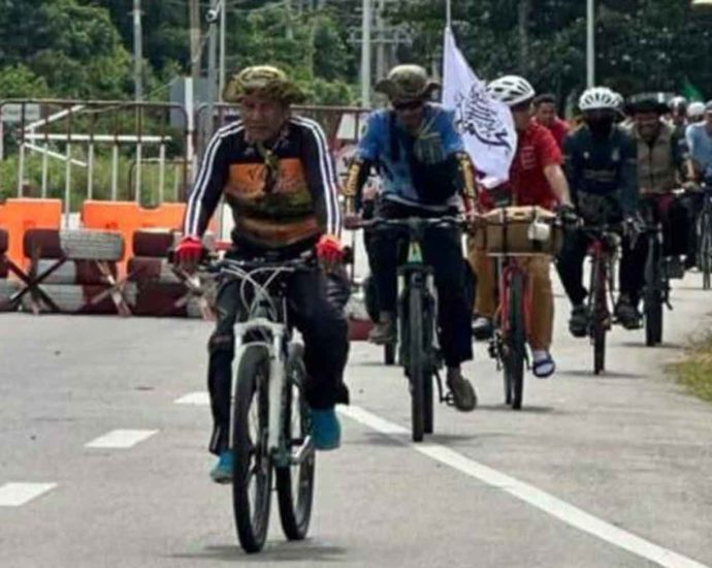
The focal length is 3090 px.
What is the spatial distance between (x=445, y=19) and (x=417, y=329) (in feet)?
212

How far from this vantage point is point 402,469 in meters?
13.4

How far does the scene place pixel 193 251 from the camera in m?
11.0

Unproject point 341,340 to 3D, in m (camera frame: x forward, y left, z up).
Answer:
(11.33, 0.05, -0.21)

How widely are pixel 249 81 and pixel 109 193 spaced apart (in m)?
33.3

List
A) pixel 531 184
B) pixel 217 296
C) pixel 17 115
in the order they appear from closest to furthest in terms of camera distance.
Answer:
pixel 217 296, pixel 531 184, pixel 17 115

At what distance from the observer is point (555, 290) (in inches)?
1179

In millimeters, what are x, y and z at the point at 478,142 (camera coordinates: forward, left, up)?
(17844, -706, 819)

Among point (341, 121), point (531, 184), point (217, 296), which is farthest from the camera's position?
point (341, 121)

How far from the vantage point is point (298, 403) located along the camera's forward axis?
11008mm

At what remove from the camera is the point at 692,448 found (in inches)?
579

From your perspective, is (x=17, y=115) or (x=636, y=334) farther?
(x=17, y=115)

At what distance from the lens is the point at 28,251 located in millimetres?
26656

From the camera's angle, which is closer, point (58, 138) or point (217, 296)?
point (217, 296)

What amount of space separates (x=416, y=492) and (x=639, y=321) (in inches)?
352

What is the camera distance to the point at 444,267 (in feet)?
49.9

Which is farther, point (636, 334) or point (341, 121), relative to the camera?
point (341, 121)

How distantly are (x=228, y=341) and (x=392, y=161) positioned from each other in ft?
14.4

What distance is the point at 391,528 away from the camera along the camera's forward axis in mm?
11367

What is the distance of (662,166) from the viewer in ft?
77.7

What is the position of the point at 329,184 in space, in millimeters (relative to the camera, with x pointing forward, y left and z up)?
(11141, 95, 359)

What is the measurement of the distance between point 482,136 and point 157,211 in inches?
463

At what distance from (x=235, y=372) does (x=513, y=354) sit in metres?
6.15
